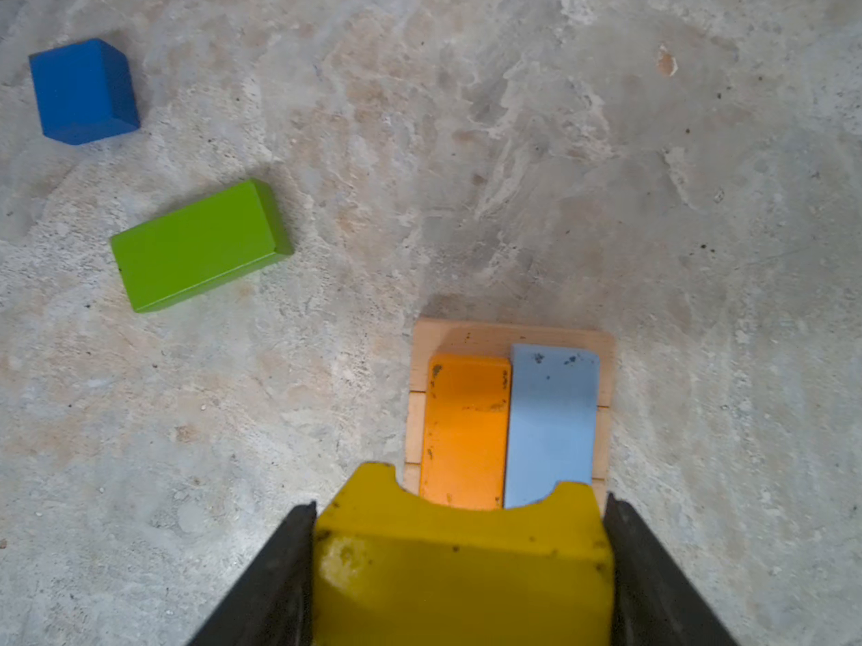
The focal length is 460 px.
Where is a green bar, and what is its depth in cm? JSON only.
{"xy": [221, 237], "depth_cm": 17.5}
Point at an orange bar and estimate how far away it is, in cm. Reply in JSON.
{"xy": [467, 405], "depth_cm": 15.8}
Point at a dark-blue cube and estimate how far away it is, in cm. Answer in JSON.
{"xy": [81, 72], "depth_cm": 17.8}
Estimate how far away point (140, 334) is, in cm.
19.1
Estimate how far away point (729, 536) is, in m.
0.181
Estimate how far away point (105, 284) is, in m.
0.192
